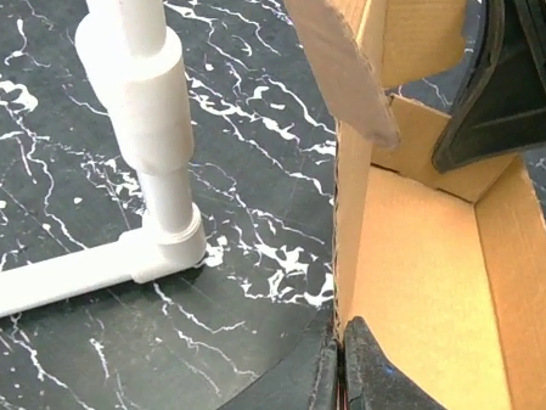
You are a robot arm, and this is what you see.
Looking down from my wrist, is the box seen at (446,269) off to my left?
no

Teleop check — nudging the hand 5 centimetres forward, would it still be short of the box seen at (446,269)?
yes

